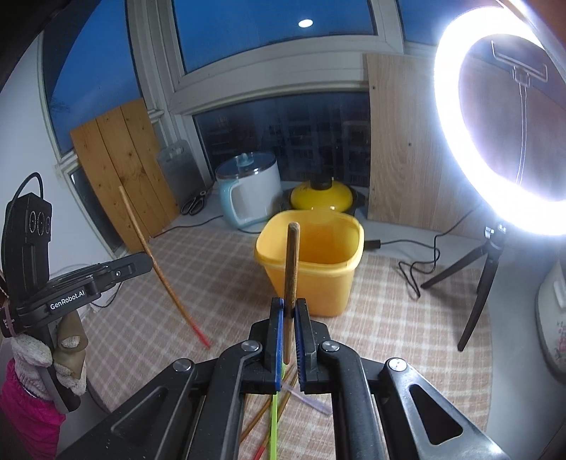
Which one is farther, camera-wise: the spot at pixel <429, 281> or the spot at pixel <220, 219>? spot at pixel <220, 219>
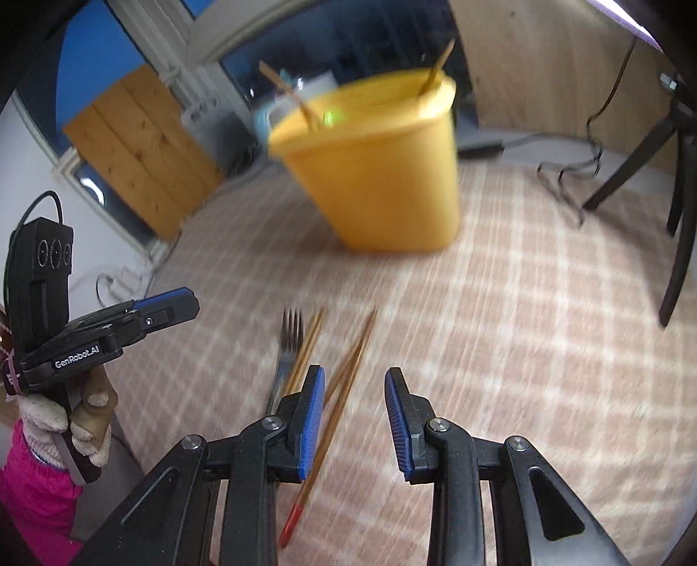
Which one is farther, camera-wise: the spot at pixel <481, 240> or the spot at pixel <378, 137>? spot at pixel <481, 240>
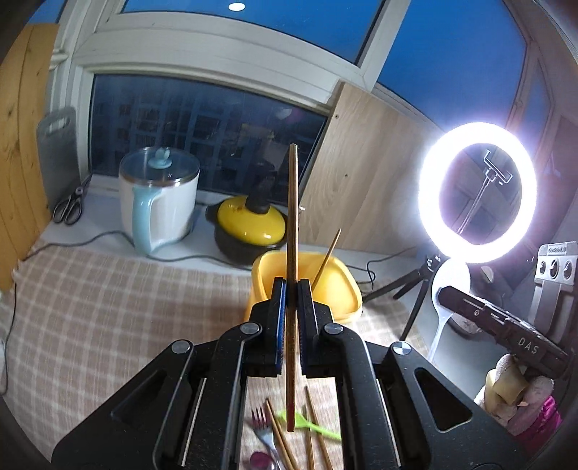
Which one is farther, camera-wise: the spot at pixel <205, 180> or the spot at pixel <185, 154>? spot at pixel <205, 180>
